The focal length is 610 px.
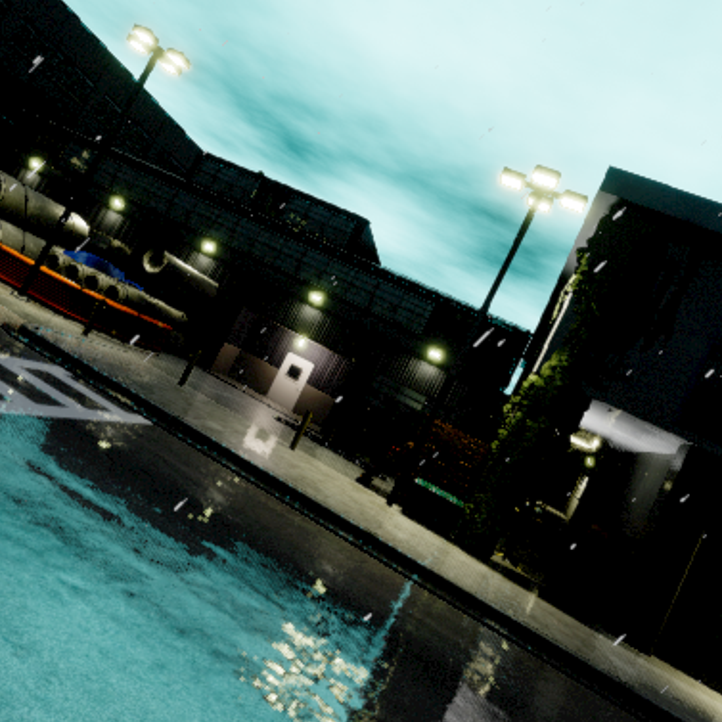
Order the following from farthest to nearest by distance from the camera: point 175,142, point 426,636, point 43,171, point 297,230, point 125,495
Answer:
point 175,142
point 43,171
point 297,230
point 426,636
point 125,495

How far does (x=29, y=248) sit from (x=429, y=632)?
908 inches

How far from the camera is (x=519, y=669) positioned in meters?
10.1

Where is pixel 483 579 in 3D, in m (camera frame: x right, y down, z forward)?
(2.62, 4.67, 14.00)

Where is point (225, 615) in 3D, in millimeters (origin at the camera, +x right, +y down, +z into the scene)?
(-1436, 2615, 6567)

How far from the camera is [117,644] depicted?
509 cm

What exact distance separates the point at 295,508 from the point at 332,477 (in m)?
4.31

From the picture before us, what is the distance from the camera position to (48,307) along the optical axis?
20.5m

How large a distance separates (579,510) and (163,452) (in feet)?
63.7

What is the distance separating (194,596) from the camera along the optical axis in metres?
6.60

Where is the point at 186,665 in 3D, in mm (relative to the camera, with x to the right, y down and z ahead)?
(-1488, 2540, 5342)

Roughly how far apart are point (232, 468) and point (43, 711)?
8.75 metres

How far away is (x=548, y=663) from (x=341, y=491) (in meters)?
5.94

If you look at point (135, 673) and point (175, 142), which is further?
point (175, 142)

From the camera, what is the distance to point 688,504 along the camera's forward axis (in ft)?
50.9

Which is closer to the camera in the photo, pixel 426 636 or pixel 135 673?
pixel 135 673

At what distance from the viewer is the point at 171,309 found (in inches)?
1079

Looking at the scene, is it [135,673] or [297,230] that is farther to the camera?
[297,230]

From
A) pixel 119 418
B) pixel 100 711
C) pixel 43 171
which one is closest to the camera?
pixel 100 711

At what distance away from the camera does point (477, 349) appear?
86.4ft

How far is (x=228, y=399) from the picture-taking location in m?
22.7

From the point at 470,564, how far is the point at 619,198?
996 centimetres

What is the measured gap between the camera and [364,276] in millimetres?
27813
